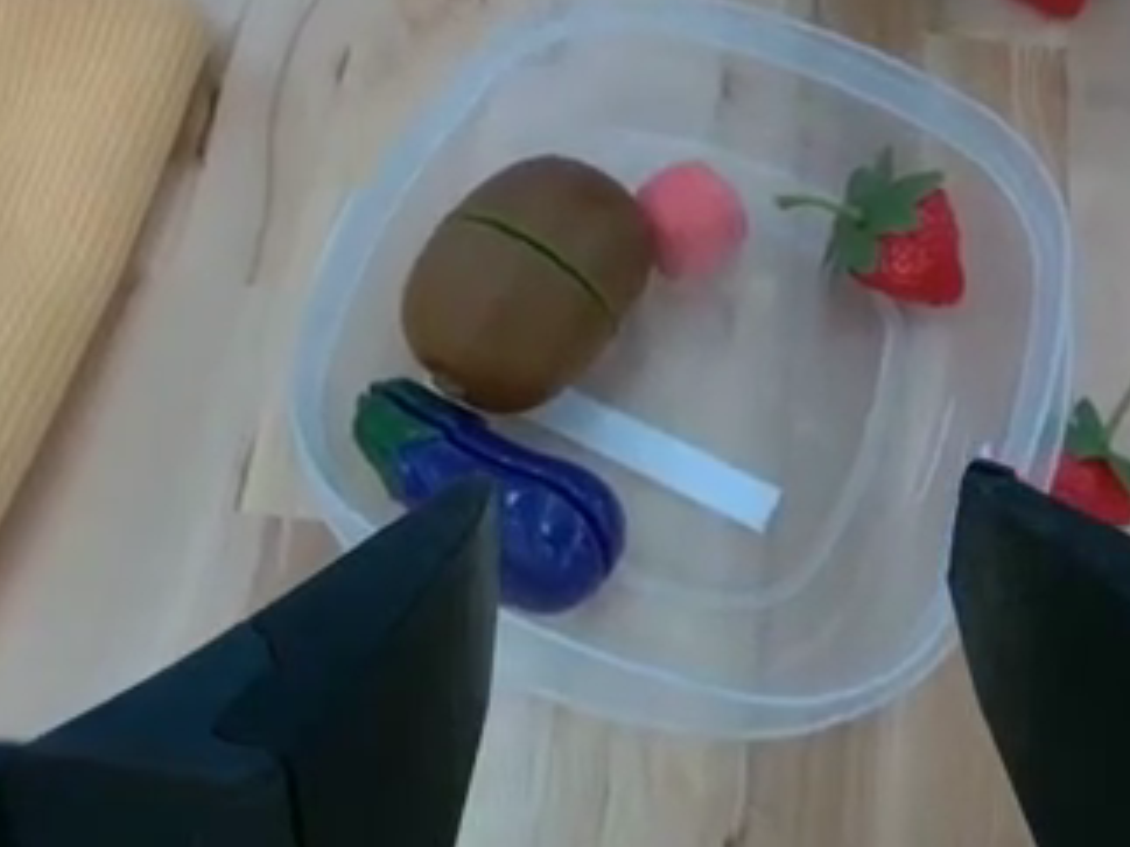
If the tupperware got shoved toward the purple eggplant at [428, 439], would it move to the right from the camera's view? Format: JSON -> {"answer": "no"}
To have a horizontal scan of the image reach the tupperware before the brown kiwi, should it begin at the left or right edge? Format: JSON -> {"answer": "right"}
